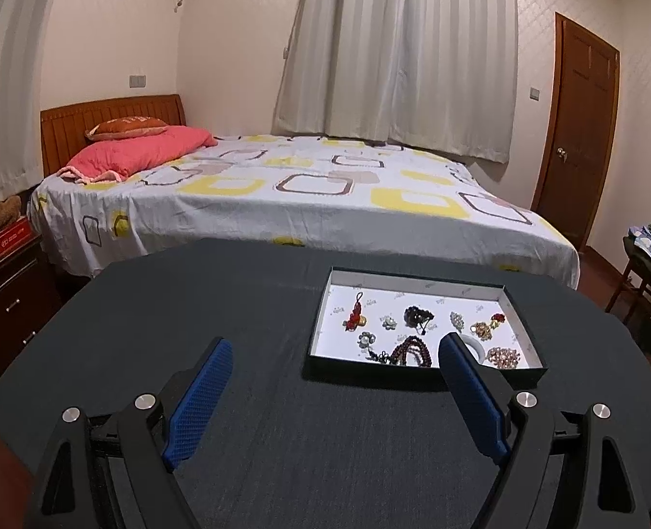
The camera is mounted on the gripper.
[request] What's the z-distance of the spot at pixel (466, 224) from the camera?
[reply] 66.1 centimetres
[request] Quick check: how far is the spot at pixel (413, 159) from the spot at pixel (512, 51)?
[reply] 122.8 centimetres
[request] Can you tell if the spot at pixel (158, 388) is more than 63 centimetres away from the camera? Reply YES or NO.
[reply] NO
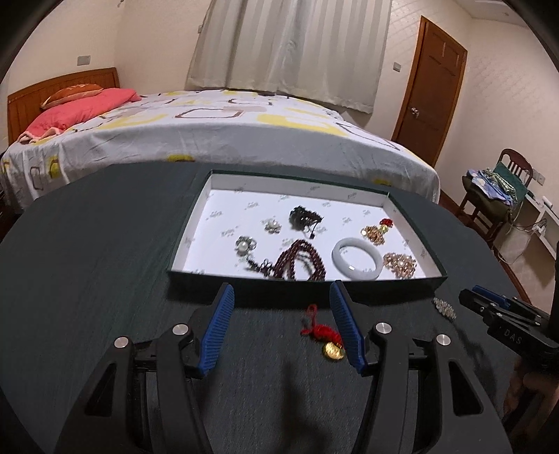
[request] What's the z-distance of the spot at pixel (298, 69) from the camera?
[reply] 139.8 centimetres
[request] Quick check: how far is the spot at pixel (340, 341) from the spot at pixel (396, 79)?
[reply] 234.7 centimetres
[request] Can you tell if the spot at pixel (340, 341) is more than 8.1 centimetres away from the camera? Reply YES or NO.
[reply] YES
